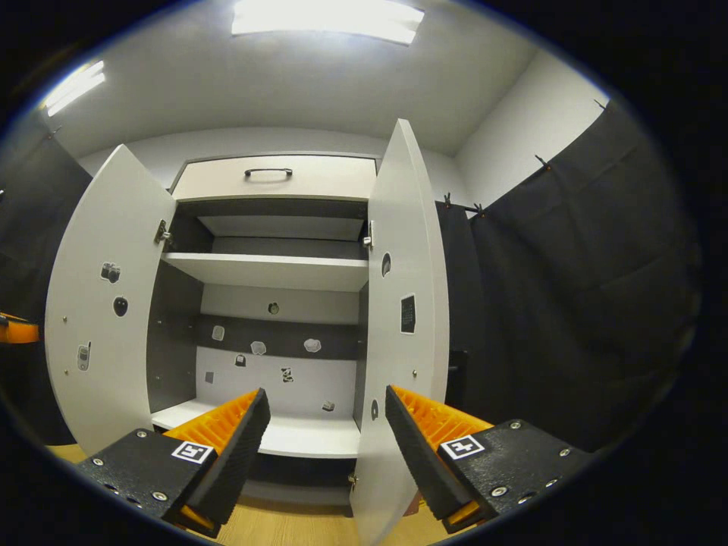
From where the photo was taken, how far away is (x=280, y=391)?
65.6 centimetres

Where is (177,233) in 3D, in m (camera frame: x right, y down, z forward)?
(-0.489, -0.125, 0.502)

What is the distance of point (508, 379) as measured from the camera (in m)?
0.816

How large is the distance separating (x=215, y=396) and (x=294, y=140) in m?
2.354

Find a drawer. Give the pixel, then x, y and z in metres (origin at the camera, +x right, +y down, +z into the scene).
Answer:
(272, 178), at (-0.216, -0.268, 0.529)

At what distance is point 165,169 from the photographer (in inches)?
58.12

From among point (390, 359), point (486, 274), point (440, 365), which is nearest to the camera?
point (440, 365)

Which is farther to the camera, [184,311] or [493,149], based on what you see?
[493,149]

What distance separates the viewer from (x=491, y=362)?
3.117 ft

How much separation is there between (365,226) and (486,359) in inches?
35.13

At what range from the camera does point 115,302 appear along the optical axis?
0.261 m

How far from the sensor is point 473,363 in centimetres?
95.2

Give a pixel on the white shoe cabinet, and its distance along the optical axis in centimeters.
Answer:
[272,269], 51.2 centimeters

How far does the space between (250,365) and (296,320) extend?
228 millimetres

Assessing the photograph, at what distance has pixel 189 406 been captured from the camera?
0.470 metres

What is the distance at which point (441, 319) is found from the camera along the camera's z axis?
0.197 metres

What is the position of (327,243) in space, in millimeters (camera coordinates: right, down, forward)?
(-125, -117, 826)

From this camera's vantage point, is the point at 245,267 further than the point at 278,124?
No

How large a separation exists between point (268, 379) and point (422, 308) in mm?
660
